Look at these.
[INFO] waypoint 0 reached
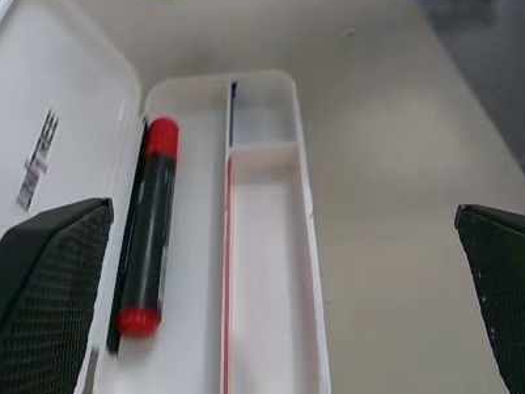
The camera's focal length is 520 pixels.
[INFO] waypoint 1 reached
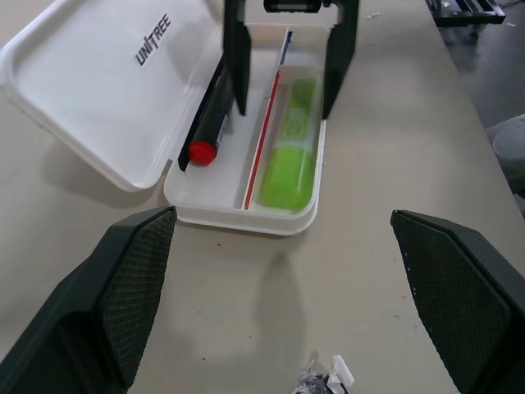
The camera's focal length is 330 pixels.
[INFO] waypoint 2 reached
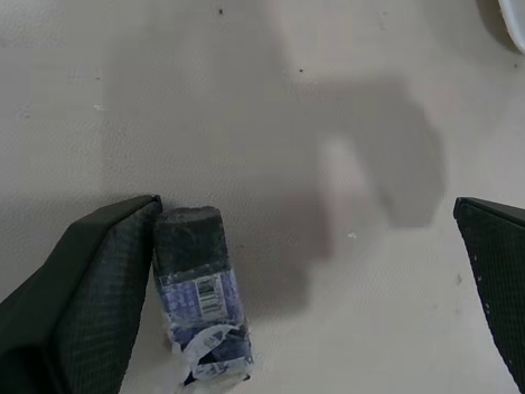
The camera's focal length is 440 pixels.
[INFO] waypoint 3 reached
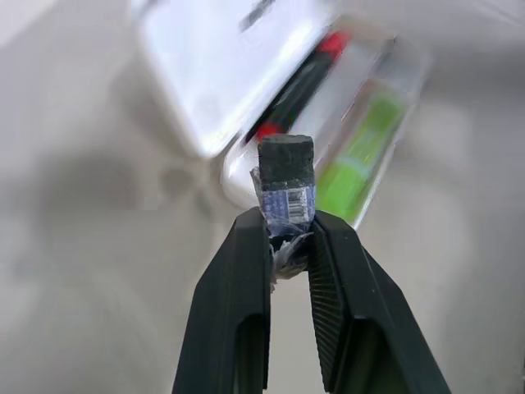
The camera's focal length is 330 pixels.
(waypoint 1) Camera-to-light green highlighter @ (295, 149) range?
I'd say 8.2 inches.
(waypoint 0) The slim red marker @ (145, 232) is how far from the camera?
8.8 inches or so.
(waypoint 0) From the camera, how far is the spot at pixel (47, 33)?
The camera is 8.3 inches from the spot at pixel (47, 33).
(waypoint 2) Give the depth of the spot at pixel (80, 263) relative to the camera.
Somewhere near 2.7 inches.
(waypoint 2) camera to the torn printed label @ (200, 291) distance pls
That's 3.7 inches.
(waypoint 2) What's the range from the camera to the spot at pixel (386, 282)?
4.7 inches from the camera.
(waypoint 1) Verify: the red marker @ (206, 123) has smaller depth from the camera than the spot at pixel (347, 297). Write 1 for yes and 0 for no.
0
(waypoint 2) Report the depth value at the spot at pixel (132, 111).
4.0 inches from the camera.
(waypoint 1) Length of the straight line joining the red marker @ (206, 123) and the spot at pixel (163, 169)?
About 1.6 inches apart.
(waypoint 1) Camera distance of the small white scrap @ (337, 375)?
Maybe 5.6 inches.
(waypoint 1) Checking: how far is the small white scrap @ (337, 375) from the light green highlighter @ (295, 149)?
Estimated: 5.1 inches.
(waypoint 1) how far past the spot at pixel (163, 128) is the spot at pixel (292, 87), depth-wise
I'd say 1.5 inches.
